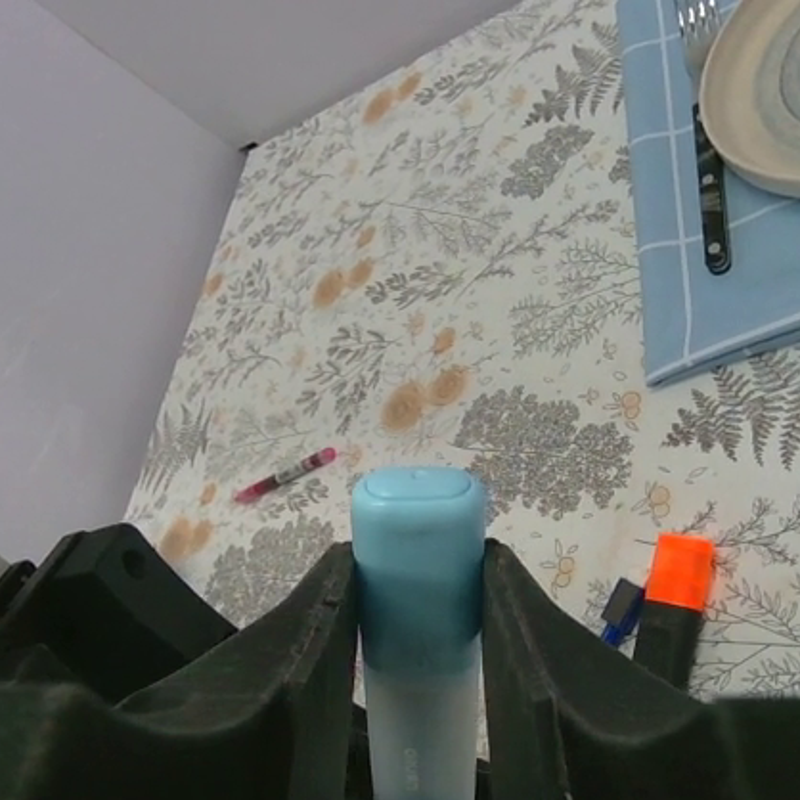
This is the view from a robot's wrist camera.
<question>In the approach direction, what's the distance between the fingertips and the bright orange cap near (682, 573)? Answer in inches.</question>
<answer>3.9 inches from the fingertips.</answer>
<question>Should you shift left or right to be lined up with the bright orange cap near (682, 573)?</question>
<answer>It's right for the bright orange cap near (682, 573).</answer>
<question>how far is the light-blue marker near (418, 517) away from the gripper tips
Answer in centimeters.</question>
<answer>My estimate: 2.6 centimeters.</answer>
